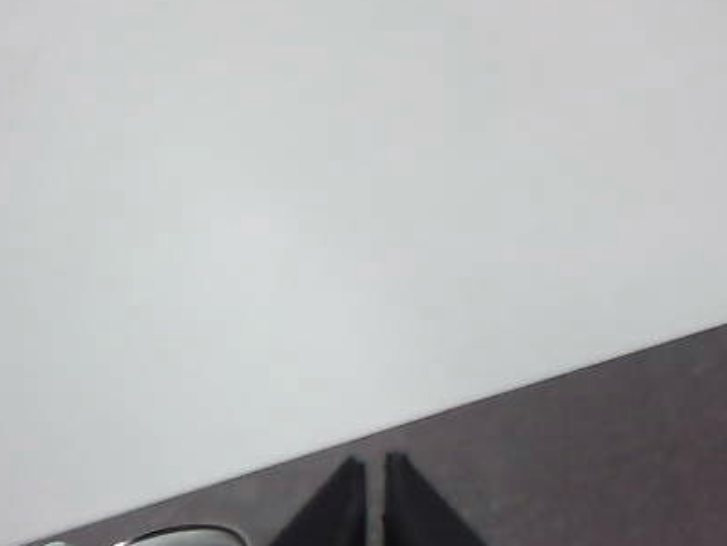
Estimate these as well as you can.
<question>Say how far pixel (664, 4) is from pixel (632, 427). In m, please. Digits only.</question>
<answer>0.337</answer>
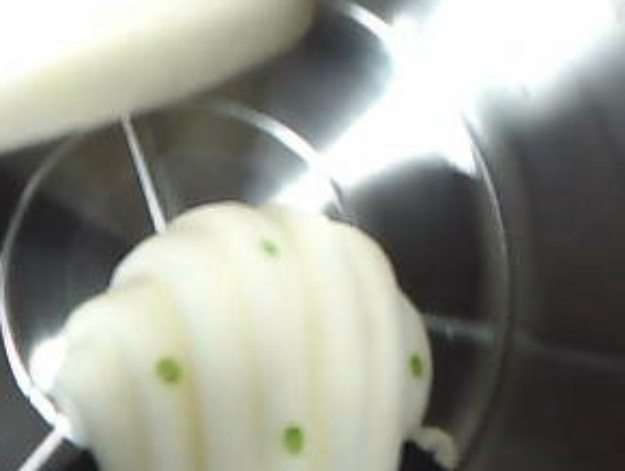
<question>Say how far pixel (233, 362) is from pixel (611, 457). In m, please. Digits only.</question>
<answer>0.064</answer>
